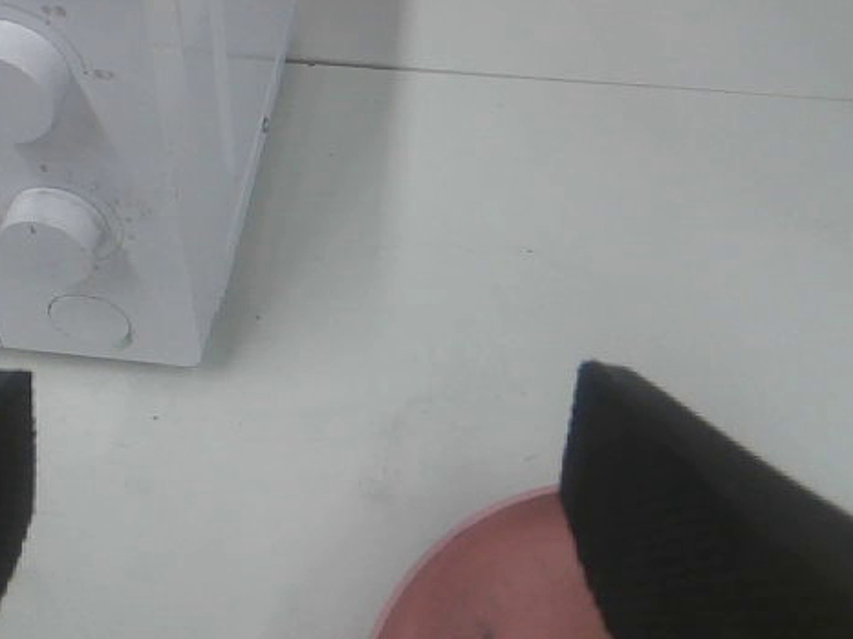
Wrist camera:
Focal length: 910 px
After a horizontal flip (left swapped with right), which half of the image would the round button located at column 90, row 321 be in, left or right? right
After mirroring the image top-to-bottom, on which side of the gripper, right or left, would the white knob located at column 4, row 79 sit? left
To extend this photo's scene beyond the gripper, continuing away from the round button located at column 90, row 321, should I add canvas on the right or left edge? right
